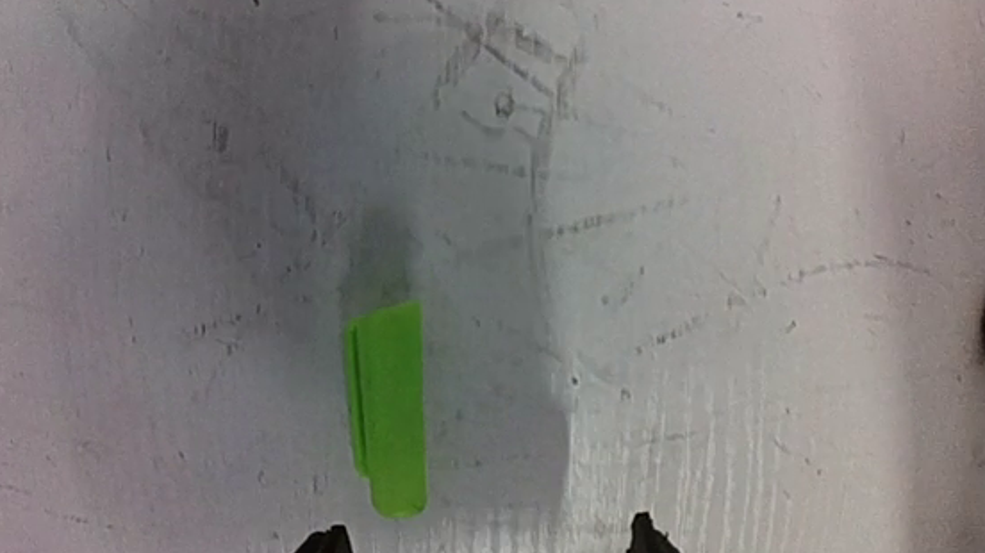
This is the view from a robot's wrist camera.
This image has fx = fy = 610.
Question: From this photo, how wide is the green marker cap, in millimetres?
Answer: Width-wise, the green marker cap comes in at 15 mm.

